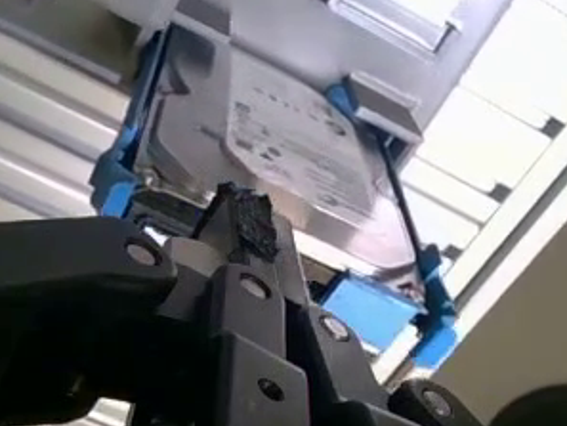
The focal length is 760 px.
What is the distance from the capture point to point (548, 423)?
1.599 metres

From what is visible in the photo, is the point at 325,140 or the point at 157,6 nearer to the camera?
the point at 157,6

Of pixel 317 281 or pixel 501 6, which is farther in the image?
pixel 501 6

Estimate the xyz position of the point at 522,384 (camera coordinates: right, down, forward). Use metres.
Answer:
(0.485, 0.352, 1.559)

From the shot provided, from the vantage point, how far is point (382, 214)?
266mm

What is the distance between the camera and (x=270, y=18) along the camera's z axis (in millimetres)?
333

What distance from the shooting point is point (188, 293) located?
0.114m

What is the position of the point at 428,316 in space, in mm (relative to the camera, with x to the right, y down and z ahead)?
(44, 32, 235)

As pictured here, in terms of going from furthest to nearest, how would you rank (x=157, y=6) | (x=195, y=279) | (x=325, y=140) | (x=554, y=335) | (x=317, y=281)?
(x=554, y=335) → (x=325, y=140) → (x=317, y=281) → (x=157, y=6) → (x=195, y=279)

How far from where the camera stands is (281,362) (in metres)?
0.098

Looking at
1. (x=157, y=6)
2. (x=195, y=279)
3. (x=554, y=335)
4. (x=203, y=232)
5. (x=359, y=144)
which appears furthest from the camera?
(x=554, y=335)

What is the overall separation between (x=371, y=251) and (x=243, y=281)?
124 mm

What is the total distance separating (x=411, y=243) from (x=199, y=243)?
0.141m

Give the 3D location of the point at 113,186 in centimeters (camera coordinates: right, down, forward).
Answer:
(-4.4, -0.7, 19.5)

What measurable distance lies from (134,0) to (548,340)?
1.465 m

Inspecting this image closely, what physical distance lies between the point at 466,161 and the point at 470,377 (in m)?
1.244

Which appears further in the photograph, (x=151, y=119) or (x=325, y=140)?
(x=325, y=140)

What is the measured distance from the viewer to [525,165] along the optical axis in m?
0.384

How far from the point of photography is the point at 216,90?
0.279m

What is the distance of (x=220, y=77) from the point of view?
0.961ft

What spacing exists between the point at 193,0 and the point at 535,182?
0.192m

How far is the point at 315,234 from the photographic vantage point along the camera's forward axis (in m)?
0.228

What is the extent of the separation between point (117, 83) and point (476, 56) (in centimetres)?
16.3
